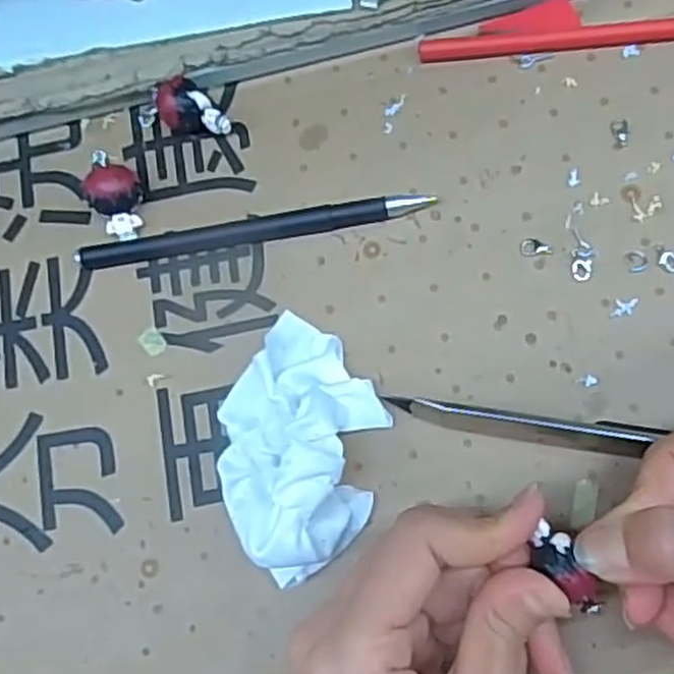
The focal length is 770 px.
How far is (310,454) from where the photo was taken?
24.5 centimetres

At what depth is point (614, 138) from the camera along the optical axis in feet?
0.946

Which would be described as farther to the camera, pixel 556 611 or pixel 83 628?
pixel 83 628

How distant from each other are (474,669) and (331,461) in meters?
0.077

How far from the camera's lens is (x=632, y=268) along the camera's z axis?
27.5 centimetres

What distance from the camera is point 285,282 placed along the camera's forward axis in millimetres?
297

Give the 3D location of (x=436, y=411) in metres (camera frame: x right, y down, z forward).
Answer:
(0.035, 0.026, 0.268)

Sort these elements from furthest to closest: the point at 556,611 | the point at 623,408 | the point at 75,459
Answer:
the point at 75,459
the point at 623,408
the point at 556,611

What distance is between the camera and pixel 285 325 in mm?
289

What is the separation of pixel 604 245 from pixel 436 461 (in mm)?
102

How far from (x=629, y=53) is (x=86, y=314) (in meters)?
0.236

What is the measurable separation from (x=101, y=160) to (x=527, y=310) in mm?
173

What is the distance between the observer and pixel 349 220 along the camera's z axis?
29.4 cm

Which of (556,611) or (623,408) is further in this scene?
(623,408)

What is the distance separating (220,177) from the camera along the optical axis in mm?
314

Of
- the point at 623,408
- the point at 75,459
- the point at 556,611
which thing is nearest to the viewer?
the point at 556,611

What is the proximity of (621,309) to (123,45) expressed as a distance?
0.714ft

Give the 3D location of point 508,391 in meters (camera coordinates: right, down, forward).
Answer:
(0.062, 0.020, 0.272)

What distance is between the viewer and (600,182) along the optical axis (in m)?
0.285

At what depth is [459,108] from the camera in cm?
30.4

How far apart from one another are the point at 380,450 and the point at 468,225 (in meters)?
0.092

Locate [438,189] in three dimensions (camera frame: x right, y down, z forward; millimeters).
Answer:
(39, -57, 296)

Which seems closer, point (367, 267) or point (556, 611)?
point (556, 611)
